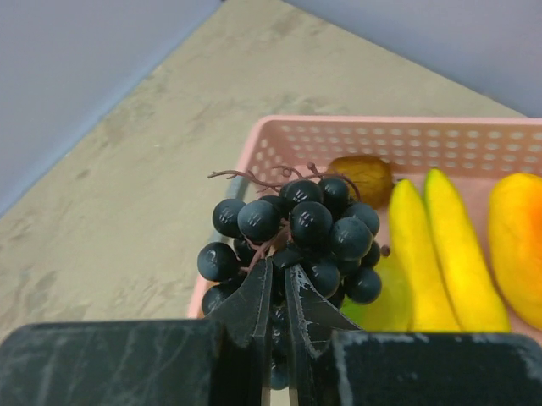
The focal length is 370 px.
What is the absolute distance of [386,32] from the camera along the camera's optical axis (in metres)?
0.442

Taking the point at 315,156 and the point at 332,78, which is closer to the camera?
the point at 315,156

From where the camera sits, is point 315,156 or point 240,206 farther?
point 315,156

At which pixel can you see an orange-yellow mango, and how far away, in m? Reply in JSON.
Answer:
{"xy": [533, 244], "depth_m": 0.247}

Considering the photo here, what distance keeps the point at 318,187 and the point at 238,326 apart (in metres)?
0.094

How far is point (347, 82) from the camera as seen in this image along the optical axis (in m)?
0.440

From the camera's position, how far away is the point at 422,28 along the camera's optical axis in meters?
0.389

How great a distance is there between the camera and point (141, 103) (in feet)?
1.903

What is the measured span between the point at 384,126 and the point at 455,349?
0.296 metres

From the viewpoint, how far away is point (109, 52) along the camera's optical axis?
0.583 m

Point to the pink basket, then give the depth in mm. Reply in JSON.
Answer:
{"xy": [445, 135], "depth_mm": 293}

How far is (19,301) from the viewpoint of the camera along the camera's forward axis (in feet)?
1.651

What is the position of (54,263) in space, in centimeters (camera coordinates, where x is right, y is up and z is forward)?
(-29.4, -8.2, 50.8)

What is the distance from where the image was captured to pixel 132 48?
0.601 meters

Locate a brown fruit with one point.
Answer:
(359,172)

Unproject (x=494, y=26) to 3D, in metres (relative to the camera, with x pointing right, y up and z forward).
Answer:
(0.198, 0.156, 0.316)

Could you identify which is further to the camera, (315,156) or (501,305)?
(315,156)

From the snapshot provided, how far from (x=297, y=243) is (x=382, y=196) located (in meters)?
0.208

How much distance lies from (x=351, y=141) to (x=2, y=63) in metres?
0.491

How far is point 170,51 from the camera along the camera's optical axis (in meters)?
0.627
